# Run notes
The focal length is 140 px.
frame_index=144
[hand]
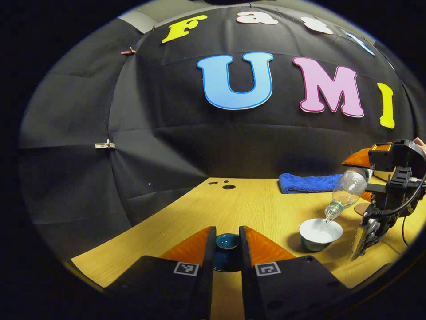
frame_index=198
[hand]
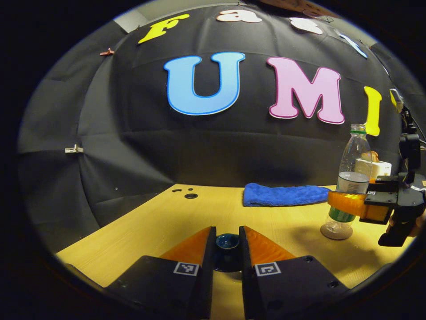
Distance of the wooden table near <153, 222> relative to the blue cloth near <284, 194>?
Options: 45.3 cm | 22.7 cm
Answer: 45.3 cm
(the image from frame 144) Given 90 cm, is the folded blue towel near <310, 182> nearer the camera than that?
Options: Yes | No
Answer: Yes
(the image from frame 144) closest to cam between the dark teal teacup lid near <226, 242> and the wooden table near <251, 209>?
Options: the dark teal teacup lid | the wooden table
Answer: the dark teal teacup lid
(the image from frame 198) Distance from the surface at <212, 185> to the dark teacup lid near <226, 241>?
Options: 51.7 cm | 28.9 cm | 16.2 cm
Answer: 51.7 cm
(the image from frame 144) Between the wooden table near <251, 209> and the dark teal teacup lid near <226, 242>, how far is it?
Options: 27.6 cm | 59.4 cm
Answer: 27.6 cm
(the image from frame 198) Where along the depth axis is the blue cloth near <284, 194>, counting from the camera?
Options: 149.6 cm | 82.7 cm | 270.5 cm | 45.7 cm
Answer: 45.7 cm
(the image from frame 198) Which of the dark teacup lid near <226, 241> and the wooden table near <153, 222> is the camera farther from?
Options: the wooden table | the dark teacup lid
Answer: the wooden table
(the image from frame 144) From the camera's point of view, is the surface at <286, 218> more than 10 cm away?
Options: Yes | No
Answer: Yes
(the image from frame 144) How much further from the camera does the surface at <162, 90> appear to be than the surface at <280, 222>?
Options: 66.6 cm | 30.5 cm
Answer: 30.5 cm
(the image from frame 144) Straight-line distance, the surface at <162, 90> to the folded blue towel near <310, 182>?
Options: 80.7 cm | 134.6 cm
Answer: 80.7 cm
